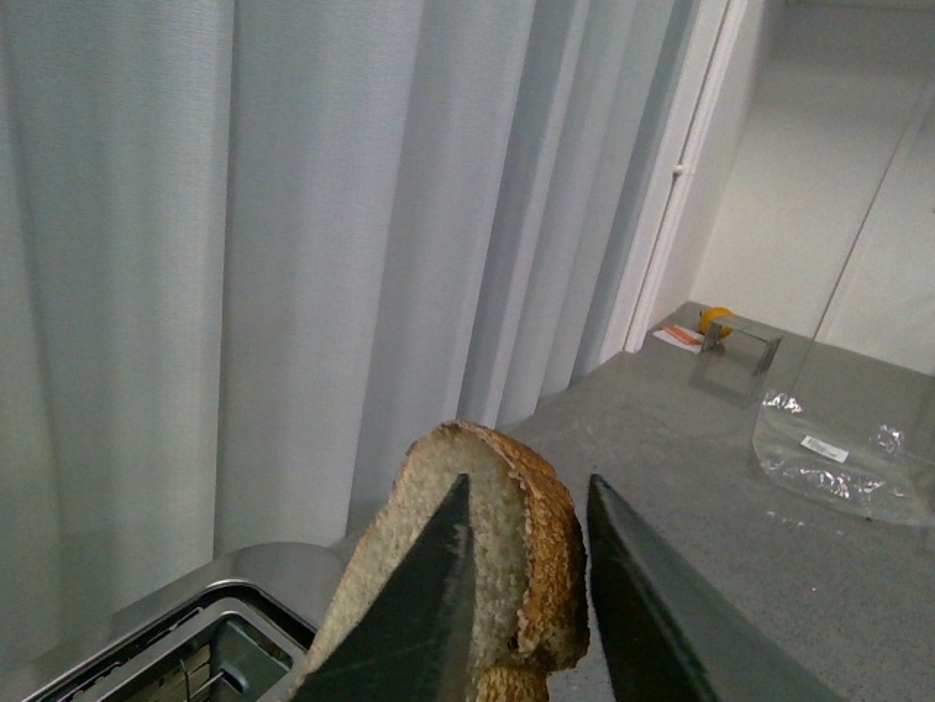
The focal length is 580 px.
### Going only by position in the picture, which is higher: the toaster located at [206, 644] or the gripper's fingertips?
the gripper's fingertips

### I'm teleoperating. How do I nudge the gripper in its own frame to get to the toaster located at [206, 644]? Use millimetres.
left by 112 millimetres, then down by 144 millimetres, then forward by 65 millimetres

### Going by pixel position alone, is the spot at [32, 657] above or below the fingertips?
below

